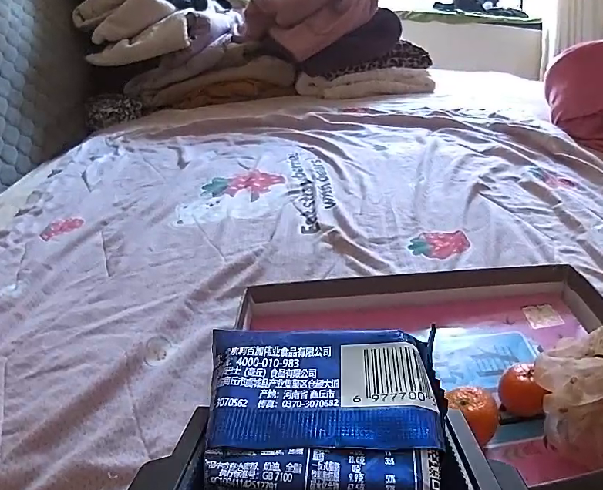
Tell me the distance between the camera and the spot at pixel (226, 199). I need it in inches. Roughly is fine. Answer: 25
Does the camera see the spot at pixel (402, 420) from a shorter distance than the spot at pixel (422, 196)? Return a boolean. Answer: true
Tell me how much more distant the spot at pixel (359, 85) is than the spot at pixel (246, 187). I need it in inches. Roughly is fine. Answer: 22
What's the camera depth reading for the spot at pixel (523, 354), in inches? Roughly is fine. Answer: 13
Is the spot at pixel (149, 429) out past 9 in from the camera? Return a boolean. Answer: true
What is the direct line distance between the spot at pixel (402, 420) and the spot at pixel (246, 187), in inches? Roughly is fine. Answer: 23
